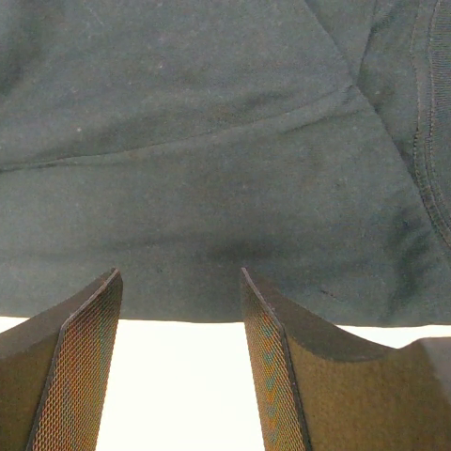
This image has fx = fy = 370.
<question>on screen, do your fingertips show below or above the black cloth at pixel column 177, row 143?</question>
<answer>below</answer>
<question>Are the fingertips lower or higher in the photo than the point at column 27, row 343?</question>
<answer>higher</answer>
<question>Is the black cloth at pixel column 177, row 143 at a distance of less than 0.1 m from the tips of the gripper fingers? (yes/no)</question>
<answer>yes</answer>
